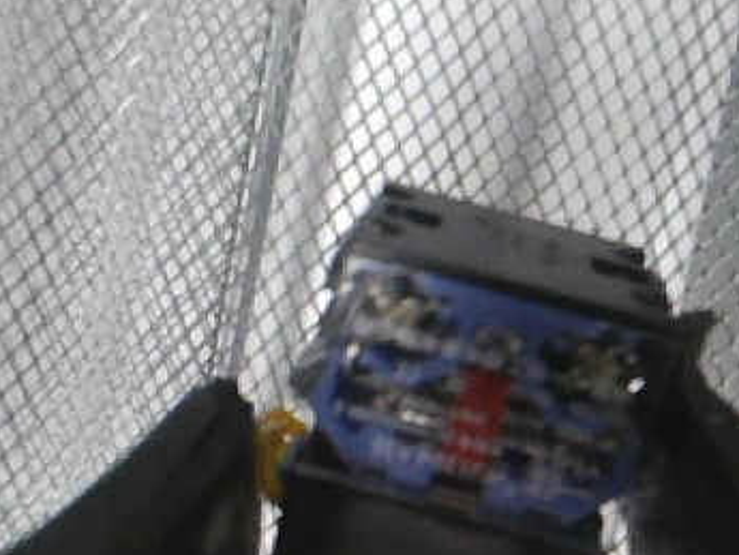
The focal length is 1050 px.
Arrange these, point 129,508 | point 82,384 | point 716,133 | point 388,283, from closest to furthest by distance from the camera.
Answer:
1. point 129,508
2. point 388,283
3. point 716,133
4. point 82,384

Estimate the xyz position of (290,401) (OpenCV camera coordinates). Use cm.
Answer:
(-1.8, 2.9, 25.1)

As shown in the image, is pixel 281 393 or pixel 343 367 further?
pixel 281 393

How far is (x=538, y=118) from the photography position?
0.765 ft

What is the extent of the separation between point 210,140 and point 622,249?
13.9cm

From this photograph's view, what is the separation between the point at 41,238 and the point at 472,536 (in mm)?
177

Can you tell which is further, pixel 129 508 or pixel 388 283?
pixel 388 283

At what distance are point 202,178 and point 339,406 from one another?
0.148 metres

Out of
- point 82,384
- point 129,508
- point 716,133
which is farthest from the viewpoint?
point 82,384

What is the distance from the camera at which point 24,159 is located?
254mm

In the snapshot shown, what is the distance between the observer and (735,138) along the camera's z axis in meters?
0.228

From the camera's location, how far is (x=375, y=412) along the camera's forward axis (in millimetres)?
108

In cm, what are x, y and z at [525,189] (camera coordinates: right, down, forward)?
(3.6, -2.0, 23.6)

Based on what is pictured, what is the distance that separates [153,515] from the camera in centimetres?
8.7

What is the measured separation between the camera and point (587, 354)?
10.6 cm

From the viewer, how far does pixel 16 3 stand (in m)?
0.247

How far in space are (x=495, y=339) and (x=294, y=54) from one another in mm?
149

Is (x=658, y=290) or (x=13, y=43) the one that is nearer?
(x=658, y=290)

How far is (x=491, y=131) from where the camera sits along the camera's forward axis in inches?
9.27

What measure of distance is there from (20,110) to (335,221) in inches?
3.10

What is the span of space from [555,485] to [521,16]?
148 millimetres

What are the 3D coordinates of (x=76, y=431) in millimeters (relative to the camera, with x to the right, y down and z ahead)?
(-70, 37, 261)

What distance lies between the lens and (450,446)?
10.7 centimetres
